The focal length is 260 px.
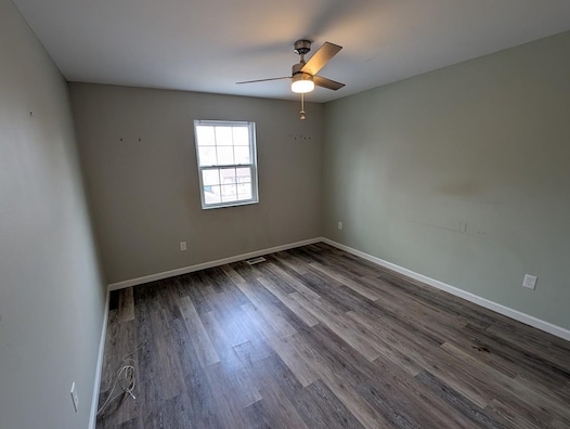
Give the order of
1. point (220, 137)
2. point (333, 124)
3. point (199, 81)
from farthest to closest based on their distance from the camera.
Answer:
point (333, 124), point (220, 137), point (199, 81)

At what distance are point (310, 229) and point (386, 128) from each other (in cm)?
200

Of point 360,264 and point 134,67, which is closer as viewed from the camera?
point 134,67

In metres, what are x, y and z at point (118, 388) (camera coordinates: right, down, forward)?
(-1.17, 1.23, 1.74)

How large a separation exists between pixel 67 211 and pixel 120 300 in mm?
1481

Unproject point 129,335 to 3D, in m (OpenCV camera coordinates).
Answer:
(-1.42, 1.10, 2.27)

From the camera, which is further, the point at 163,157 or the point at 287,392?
the point at 163,157

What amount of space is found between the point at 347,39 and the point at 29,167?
2.17m

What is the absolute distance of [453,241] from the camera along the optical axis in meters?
2.92

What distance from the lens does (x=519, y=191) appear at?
2416mm

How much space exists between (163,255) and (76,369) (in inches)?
79.8

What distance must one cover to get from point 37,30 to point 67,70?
2.61 ft

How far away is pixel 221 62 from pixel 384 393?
2.87 metres

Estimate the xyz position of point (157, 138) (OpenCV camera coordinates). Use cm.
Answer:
(-154, -91, 308)

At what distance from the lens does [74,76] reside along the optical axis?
2.44m

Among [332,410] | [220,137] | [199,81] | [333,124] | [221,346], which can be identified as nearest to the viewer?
[332,410]

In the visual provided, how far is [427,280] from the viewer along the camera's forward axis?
3.21 m

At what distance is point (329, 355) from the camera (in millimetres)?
2051

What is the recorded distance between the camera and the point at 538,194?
7.62ft

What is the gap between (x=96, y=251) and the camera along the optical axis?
2.66m

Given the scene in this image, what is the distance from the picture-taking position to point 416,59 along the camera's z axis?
251 cm

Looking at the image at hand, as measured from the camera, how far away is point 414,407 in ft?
5.38

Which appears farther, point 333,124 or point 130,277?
point 333,124
